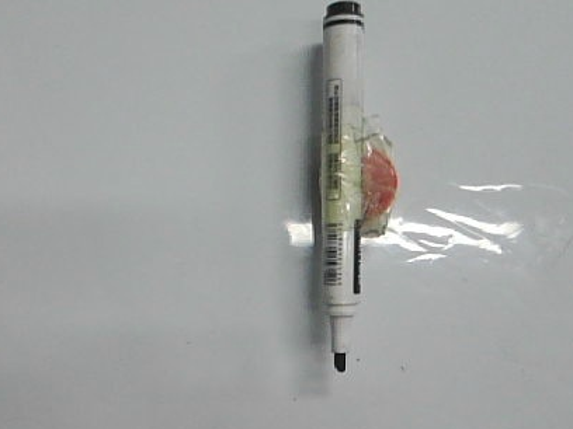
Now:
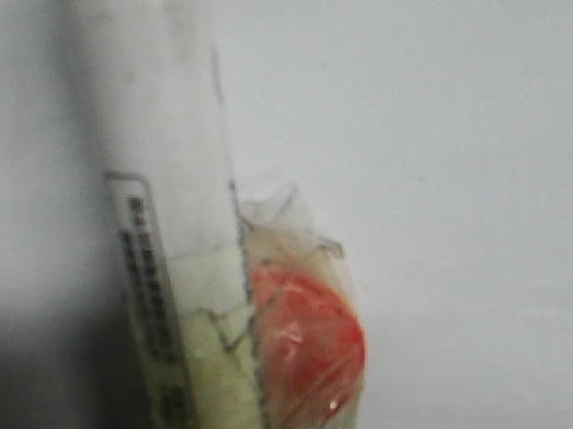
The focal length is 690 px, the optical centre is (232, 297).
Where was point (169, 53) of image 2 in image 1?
[341, 55]
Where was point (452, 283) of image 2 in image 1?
[423, 173]
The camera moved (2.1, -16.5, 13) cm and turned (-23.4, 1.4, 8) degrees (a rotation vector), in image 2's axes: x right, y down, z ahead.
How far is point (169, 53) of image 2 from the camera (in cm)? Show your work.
Same point in image 1: (341, 55)
Lens distortion: small
Corrected for the turn = (341, 55) rotated by (23.4, -1.4, -8) degrees = (284, -355)
Parallax in y = -355 - 53 = -408 px
Pixels from centre = -355 - 297 = -652 px
Depth = (focal length · move down - pixels from centre · move ahead) / parallax = (690 · (-16.5) - (-652) · 13) / (-408) = (-11385 - (-8476)) / (-408) = -2909 / (-408) = 7.1 cm
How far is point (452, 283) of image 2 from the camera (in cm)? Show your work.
Same point in image 1: (423, 173)
Lens distortion: small
Corrected for the turn = (423, 173) rotated by (23.4, -1.4, -8) degrees = (394, -190)
Parallax in y = -190 - 283 = -473 px
Pixels from centre = -190 - 297 = -487 px
Depth = (focal length · move down - pixels from centre · move ahead) / parallax = (690 · (-16.5) - (-487) · 13) / (-473) = (-11385 - (-6331)) / (-473) = -5054 / (-473) = 10.7 cm
